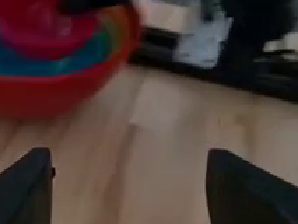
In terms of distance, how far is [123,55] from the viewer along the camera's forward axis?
1.500 ft

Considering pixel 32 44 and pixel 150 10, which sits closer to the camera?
pixel 32 44

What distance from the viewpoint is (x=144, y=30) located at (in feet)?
2.175

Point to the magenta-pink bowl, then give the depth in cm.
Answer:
(35, 17), 49.5 cm

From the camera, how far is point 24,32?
1.560 ft

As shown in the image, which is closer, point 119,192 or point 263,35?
point 119,192

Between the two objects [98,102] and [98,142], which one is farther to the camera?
[98,102]

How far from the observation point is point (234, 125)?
567mm

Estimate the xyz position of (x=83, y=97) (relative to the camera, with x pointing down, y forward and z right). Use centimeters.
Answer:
(-1.5, 46.0, -6.8)

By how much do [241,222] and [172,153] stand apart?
1.393 feet

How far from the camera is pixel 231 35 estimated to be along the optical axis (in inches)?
23.32

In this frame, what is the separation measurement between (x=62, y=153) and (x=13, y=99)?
3.52 inches

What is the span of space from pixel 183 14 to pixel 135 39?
0.289m

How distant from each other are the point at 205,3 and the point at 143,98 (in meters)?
0.229

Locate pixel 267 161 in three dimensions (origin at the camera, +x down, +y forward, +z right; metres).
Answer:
(0.055, 0.531, 0.132)

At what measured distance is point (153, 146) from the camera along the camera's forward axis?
1.704ft

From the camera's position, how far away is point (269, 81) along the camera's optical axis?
0.617m

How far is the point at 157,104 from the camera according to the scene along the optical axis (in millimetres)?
573
